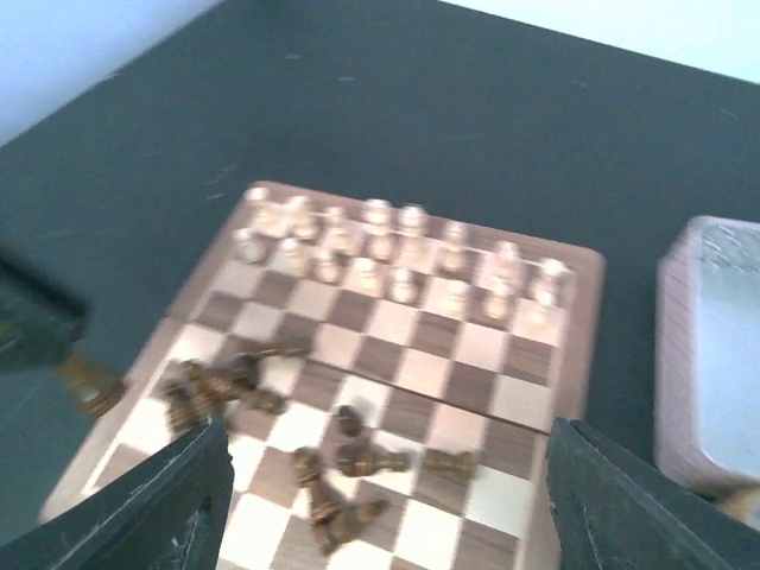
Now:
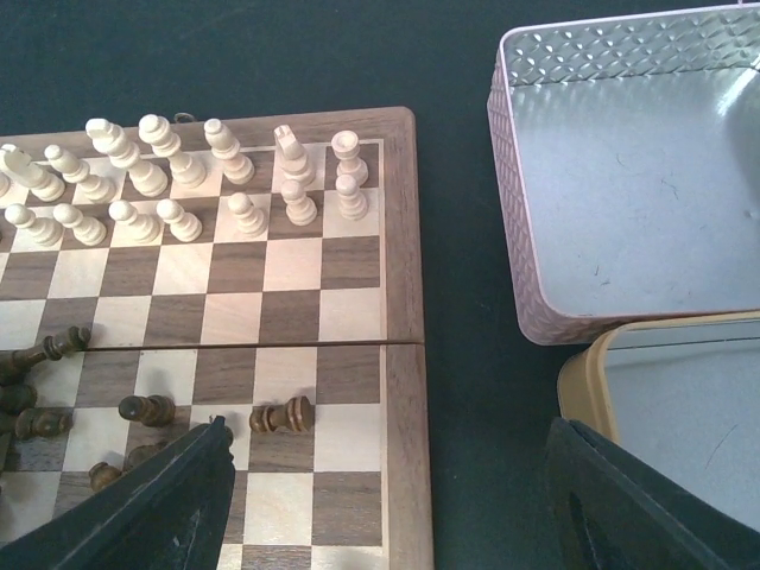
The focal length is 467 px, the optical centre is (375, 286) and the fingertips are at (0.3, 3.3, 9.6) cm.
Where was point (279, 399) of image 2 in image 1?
[449, 448]
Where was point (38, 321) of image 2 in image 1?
[277, 325]
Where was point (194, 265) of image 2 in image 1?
[401, 321]
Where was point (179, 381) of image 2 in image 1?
[371, 407]
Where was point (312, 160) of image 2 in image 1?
[513, 271]
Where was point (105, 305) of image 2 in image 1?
[329, 330]
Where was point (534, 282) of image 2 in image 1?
[693, 429]
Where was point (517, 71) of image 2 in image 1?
[702, 251]
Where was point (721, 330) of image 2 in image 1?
out of view
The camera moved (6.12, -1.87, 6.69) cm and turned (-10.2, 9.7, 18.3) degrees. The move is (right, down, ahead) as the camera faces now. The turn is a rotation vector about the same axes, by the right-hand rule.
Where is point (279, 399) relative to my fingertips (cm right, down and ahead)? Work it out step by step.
Same point in image 1: (449, 448)
Lens distortion: small
With the camera's turn undone = (449, 448) rotated by (10.2, -9.7, -18.3) degrees = (401, 341)
Disparity in x = 401 - 279 = 122 px
Pixels from centre = 401 - 375 = 26 px
Depth = (focal length * move right - pixels from centre * move ahead) / disparity = (467 * 6.12 - 26 * 6.69) / 122 = (2858.04 - 173.94) / 122 = 2684.1 / 122 = 22.0 cm
Right of the camera = (x - centre x) * depth / focal length = (279 - 375) * 22.0 / 467 = -4.5 cm
Down from the camera = (y - centre y) * depth / focal length = (399 - 286) * 22.0 / 467 = 5.3 cm
From the fingertips = (right, down, depth) - fingertips = (-4.5, 5.3, 22.0) - (0.3, 3.3, 9.6) = (-4.8, 2.0, 12.4) cm
Between the fingers? no
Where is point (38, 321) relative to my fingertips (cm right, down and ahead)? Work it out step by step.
Same point in image 1: (277, 325)
Lens distortion: small
With the camera's turn undone = (277, 325) rotated by (10.2, -9.7, -18.3) degrees = (197, 286)
Disparity in x = 197 - 38 = 159 px
Pixels from centre = 197 - 375 = -178 px
Depth = (focal length * move right - pixels from centre * move ahead) / disparity = (467 * 6.12 - (-178) * 6.69) / 159 = (2858.04 - (-1190.82)) / 159 = 4048.86 / 159 = 25.5 cm
Right of the camera ≈ -18.7 cm
Down from the camera ≈ 1.9 cm
From the fingertips = (right, down, depth) - fingertips = (-18.7, 1.9, 25.5) - (0.3, 3.3, 9.6) = (-19.0, -1.4, 15.9) cm
Between the fingers? no
